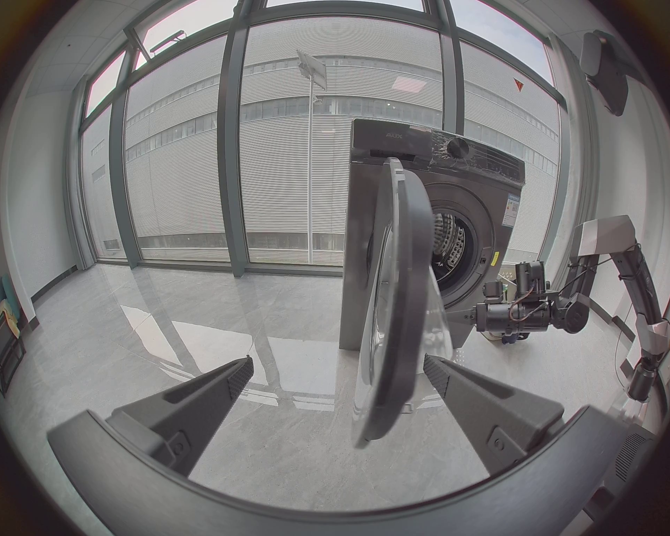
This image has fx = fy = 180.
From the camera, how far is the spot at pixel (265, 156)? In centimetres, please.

107.0 centimetres

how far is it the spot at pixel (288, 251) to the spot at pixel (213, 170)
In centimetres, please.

84.5 centimetres

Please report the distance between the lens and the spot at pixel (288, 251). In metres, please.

1.368 metres

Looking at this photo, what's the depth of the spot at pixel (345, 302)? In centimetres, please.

62.9 centimetres

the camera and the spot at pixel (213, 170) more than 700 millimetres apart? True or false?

True

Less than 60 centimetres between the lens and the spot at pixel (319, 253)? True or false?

False

